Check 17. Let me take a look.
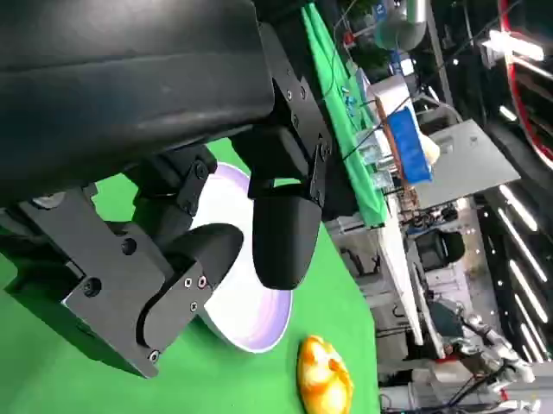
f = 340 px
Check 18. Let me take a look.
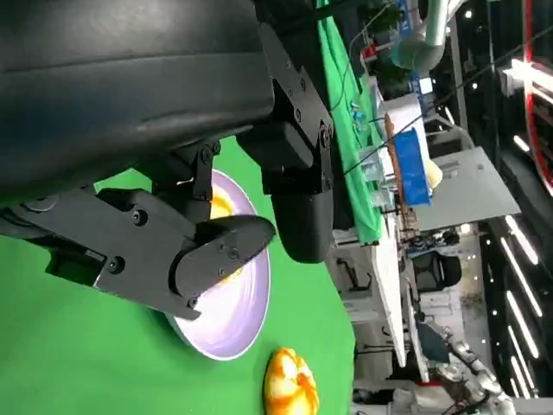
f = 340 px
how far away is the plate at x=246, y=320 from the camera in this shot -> Its depth is about 0.392 meters.
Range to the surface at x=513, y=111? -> The depth is 4.733 meters.
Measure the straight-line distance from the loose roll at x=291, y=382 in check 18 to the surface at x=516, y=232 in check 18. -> Around 4.616 meters.
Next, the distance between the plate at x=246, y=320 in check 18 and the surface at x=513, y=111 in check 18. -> Roughly 5.660 meters.
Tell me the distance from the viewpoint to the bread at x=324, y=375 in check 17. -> About 0.411 meters.
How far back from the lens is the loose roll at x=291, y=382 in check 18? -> The loose roll at x=291, y=382 in check 18 sits about 0.421 meters away.
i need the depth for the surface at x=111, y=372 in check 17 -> Its depth is about 0.201 meters.
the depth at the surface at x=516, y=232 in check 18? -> Looks like 4.070 meters.
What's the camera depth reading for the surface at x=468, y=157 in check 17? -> Close to 1.456 meters.
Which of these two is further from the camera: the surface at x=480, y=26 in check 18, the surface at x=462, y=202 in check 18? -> That's the surface at x=480, y=26 in check 18.
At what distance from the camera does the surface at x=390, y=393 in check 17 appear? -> Approximately 2.376 meters.
